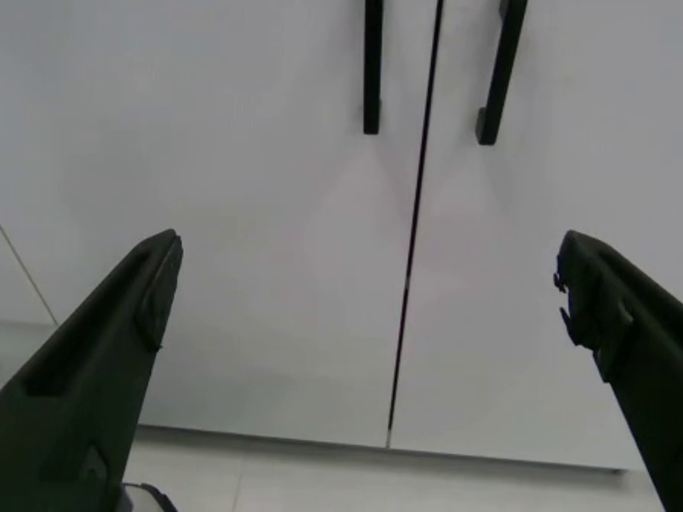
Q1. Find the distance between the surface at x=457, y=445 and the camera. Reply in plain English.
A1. That's 667 millimeters.

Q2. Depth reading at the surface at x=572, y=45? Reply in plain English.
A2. Roughly 307 millimeters from the viewpoint.

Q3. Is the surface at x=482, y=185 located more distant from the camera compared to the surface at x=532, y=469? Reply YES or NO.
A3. NO

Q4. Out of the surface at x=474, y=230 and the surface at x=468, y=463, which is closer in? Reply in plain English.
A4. The surface at x=474, y=230, by the look of it.

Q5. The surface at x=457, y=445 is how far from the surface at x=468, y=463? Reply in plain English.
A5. Estimated: 76 millimeters.

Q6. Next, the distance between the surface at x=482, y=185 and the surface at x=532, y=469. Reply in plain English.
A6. It's about 517 millimeters.

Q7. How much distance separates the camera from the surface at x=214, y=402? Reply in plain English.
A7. Close to 630 millimeters.

